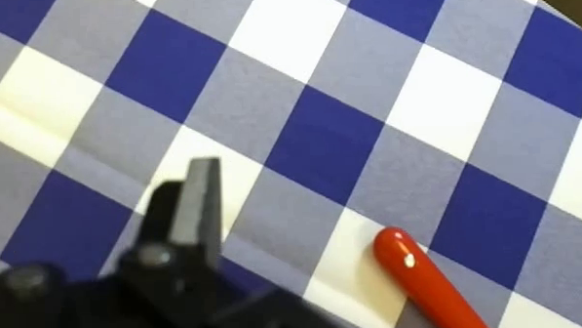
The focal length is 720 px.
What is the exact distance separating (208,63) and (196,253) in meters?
0.223

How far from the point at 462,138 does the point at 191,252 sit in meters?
0.238

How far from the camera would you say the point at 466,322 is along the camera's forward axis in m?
0.307

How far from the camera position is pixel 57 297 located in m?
0.103

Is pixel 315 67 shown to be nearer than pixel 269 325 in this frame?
No

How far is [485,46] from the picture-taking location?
0.343 meters

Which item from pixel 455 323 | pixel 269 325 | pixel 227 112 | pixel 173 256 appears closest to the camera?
pixel 269 325

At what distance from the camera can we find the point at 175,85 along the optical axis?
1.079 feet

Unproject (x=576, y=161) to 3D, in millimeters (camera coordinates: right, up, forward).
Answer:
(132, 2, 336)

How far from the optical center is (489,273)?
32.3cm

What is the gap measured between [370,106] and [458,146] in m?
0.044

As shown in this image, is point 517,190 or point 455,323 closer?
point 455,323

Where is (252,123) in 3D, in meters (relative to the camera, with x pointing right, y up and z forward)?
(-0.018, 0.019, 0.328)

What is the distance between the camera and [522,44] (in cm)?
34.5

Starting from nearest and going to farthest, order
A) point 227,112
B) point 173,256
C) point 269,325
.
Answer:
point 269,325, point 173,256, point 227,112

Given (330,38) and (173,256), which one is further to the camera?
(330,38)

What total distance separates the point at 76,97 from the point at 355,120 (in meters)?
0.129

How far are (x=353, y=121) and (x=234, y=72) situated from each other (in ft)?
0.197

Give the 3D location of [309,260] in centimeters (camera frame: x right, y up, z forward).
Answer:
(0.8, -4.2, 31.8)

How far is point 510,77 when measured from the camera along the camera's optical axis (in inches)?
13.43

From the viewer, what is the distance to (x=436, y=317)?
31.0 cm

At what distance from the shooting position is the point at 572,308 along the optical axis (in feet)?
1.060

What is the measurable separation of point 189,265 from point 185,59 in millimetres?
230
